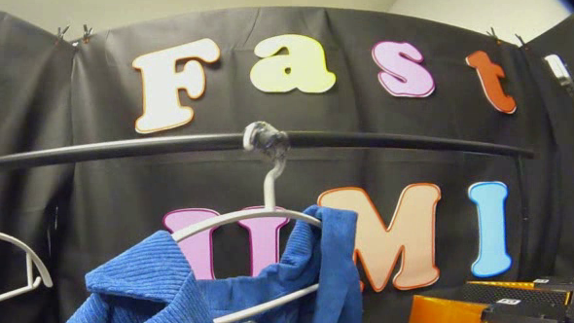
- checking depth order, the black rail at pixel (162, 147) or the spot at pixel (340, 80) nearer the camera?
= black rail at pixel (162, 147)
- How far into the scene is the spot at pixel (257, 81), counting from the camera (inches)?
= 32.6
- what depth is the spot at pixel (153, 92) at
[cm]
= 81.5
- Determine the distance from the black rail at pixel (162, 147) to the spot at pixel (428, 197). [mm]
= 665
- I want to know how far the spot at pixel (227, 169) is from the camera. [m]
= 0.750
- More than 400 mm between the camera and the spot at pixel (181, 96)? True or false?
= True.
